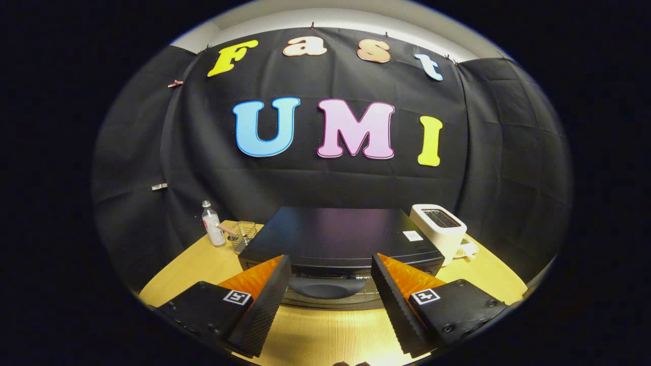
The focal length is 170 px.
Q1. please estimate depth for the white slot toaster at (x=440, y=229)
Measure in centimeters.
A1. 34.8 centimeters

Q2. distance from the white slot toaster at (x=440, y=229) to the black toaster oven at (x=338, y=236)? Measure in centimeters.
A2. 27.7 centimeters

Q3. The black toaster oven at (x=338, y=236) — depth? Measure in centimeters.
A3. 27.5 centimeters

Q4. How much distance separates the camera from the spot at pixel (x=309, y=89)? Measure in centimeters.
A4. 63.5 centimeters

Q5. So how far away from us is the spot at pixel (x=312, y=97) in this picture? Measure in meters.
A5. 0.648 meters

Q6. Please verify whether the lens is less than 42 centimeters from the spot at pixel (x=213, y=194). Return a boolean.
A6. False

